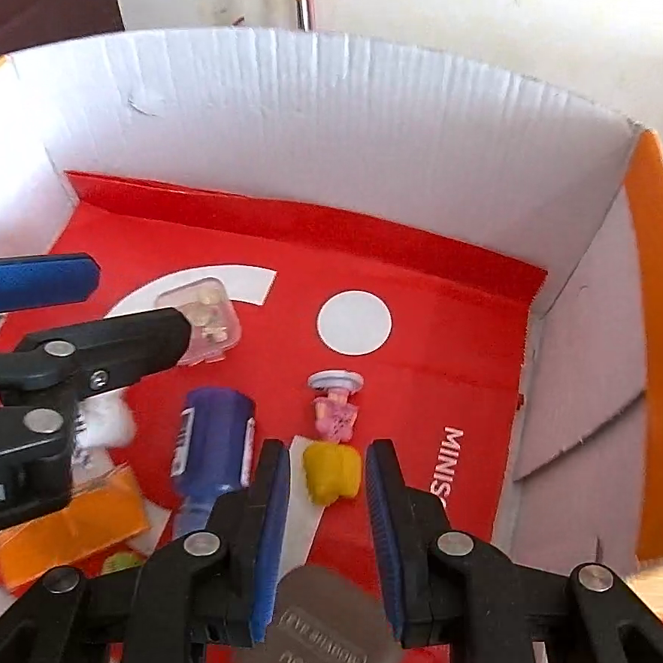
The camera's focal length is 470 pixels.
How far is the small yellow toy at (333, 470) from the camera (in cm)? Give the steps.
Actual size: about 2.5 cm
Opposite edges: (328, 441), (338, 498)
Size in pixels = sqrt((338 - 328)^2 + (498 - 441)^2) = 58 px
Depth = focal length * actual size / size in pixels = 470 * 2.5 / 58 = 20.3 cm
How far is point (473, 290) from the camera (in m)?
0.251
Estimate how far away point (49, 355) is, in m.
0.097
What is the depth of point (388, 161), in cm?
23.0
